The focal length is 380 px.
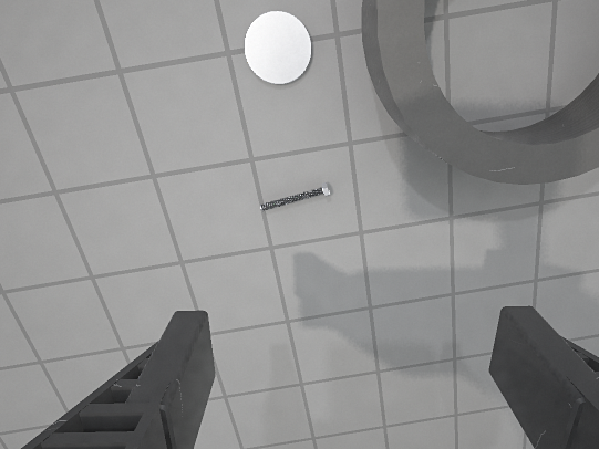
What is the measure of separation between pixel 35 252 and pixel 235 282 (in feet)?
0.248

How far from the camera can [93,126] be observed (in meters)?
0.131

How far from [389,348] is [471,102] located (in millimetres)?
109

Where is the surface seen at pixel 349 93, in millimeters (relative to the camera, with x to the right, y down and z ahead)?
(17, -45, 128)

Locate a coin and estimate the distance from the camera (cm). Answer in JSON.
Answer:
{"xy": [278, 47], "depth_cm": 12.0}

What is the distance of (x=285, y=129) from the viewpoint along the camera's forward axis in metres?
0.133

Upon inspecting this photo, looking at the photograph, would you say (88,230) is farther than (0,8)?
Yes

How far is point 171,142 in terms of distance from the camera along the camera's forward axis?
0.134m

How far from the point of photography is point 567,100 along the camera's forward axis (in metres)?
0.130

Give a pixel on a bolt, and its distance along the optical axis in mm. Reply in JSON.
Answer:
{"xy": [296, 198], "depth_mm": 139}

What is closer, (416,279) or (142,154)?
(142,154)

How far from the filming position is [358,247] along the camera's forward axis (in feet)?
0.496

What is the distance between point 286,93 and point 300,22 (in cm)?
2.2

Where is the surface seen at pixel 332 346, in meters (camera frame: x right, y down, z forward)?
(0.015, 0.054, 0.170)

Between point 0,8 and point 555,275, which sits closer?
point 0,8

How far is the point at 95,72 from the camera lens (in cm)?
12.4

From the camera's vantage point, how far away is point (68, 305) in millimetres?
159

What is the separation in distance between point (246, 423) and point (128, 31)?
6.77 inches

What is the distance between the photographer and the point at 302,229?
0.148 metres
